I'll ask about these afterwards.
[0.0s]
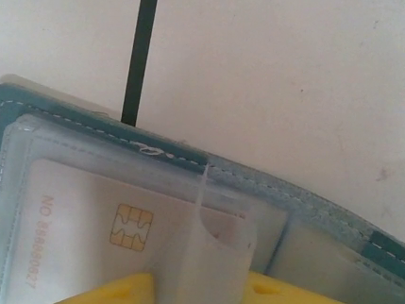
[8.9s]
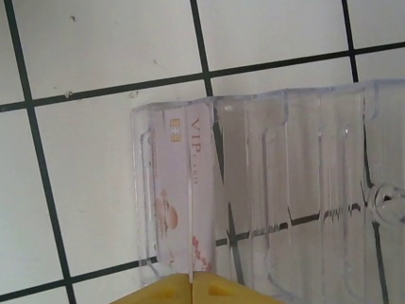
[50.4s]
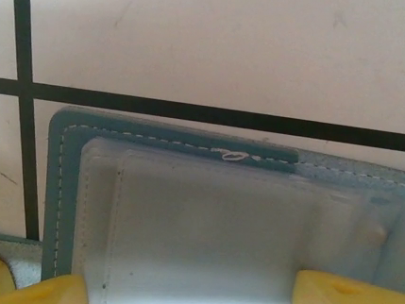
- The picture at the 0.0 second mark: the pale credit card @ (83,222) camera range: 0.089 m
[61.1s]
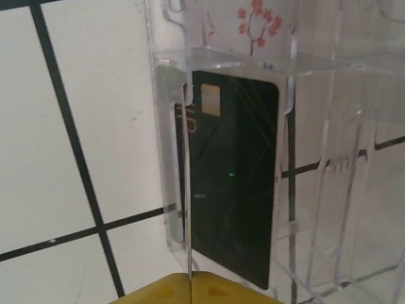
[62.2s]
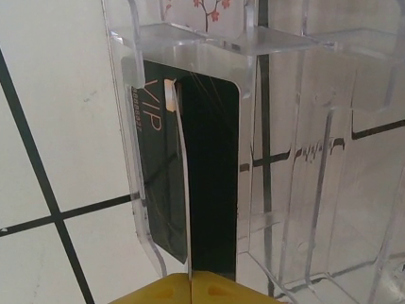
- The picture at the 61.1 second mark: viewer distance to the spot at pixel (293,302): 0.239 m
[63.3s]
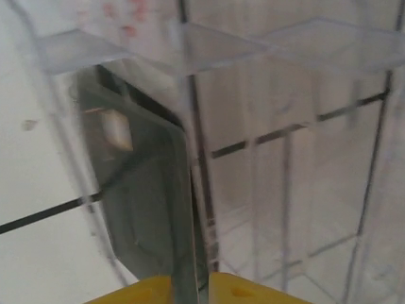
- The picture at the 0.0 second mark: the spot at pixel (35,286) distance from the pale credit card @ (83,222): 0.024 m
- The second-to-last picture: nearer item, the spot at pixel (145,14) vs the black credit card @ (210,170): the black credit card @ (210,170)
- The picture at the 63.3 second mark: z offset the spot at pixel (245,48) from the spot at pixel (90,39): 0.026 m
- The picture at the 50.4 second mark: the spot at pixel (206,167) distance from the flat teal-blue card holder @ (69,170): 0.034 m
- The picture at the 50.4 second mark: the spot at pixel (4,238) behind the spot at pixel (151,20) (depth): 0.024 m
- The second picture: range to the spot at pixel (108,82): 0.205 m
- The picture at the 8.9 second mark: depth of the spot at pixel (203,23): 0.219 m
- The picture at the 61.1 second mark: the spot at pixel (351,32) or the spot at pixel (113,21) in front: the spot at pixel (113,21)
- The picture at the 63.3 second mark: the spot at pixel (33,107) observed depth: 0.116 m
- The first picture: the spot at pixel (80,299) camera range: 0.074 m
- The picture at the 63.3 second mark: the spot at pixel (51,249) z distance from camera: 0.148 m
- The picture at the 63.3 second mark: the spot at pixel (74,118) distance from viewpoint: 0.124 m
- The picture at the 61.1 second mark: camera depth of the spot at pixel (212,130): 0.135 m
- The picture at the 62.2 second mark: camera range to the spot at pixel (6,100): 0.130 m
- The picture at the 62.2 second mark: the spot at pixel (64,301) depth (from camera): 0.180 m
